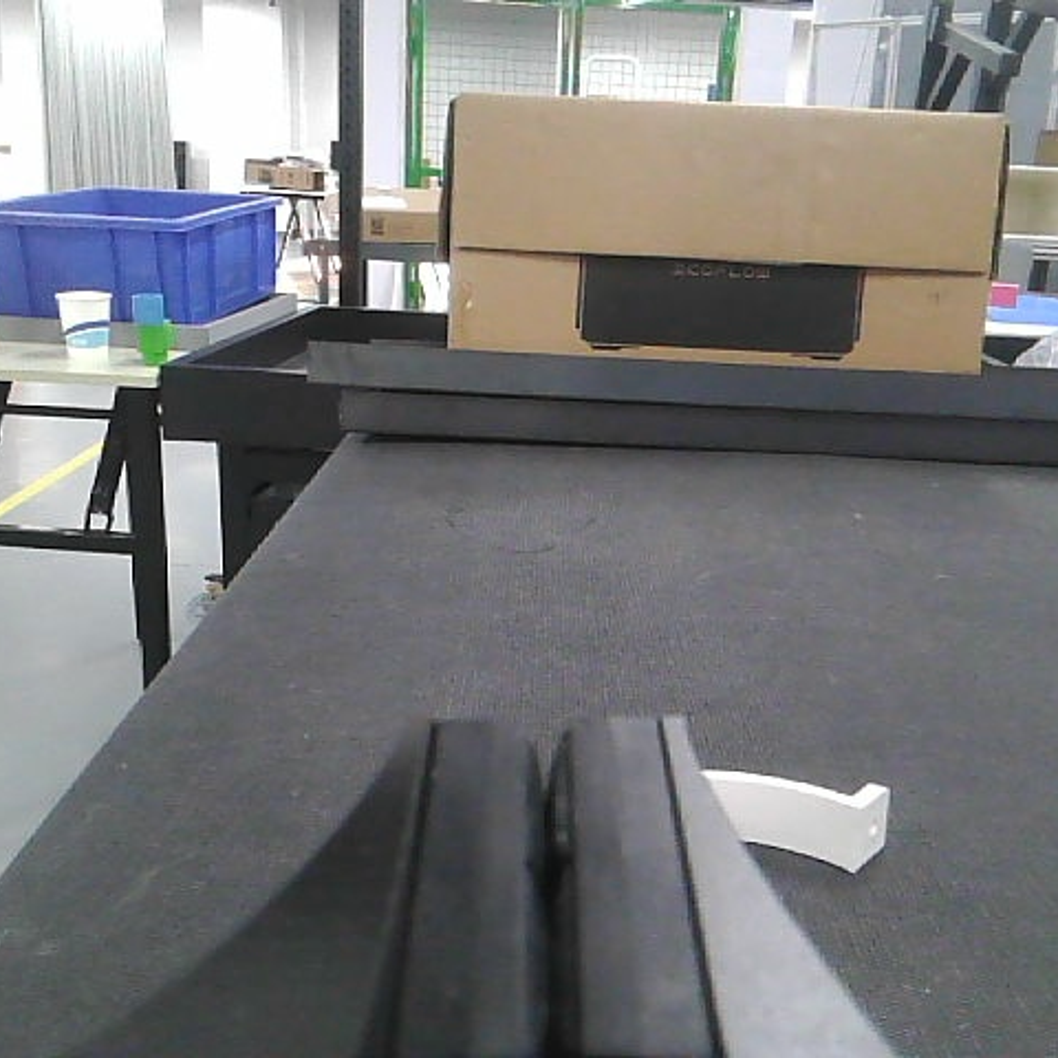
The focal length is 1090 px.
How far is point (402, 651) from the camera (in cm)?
55.1
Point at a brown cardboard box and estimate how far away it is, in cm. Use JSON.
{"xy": [728, 210], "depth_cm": 91.0}
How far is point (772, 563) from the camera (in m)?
0.69
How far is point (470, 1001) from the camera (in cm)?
7.2
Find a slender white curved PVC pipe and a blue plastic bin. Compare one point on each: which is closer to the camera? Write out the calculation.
Slender white curved PVC pipe: at (799, 812), depth ≈ 40.0 cm
Blue plastic bin: at (122, 250), depth ≈ 144.3 cm
Depths: 40.0 < 144.3
Closer: slender white curved PVC pipe
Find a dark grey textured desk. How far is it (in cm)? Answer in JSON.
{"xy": [948, 596], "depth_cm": 64.7}
